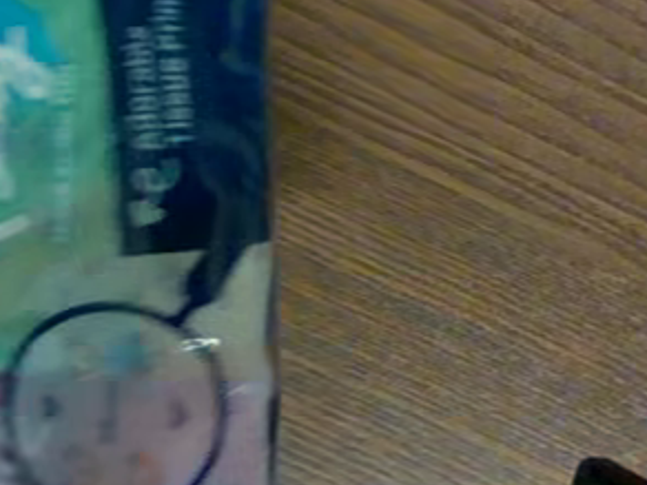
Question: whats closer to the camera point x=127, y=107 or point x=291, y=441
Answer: Point x=127, y=107 is in front.

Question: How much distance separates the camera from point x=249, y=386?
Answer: 8.7 cm, roughly.

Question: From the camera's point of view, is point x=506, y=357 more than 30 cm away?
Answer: nope

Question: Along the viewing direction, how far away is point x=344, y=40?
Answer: I'd estimate 14.9 cm.

